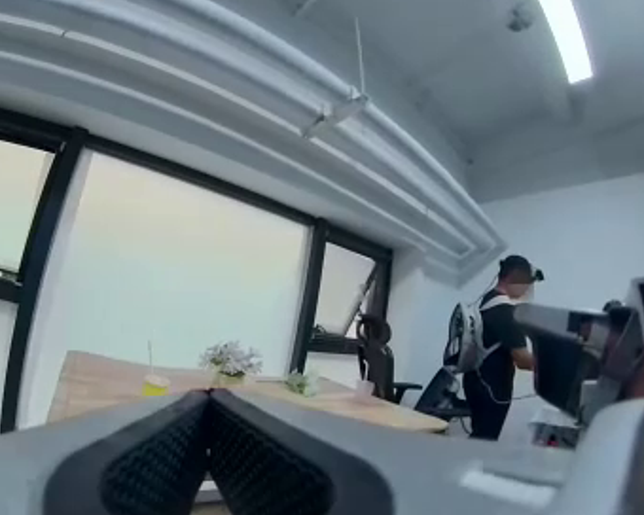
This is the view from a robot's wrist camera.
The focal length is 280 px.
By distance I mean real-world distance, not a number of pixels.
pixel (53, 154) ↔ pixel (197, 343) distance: 4.4 ft
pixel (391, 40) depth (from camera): 6.9 ft
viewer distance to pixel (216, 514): 3.7 ft
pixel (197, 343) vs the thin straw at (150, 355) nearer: the thin straw at (150, 355)
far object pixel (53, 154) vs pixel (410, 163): pixel (410, 163)
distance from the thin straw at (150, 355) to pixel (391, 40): 9.4 ft
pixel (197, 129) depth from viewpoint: 4.1 ft
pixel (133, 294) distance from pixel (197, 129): 3.1 ft
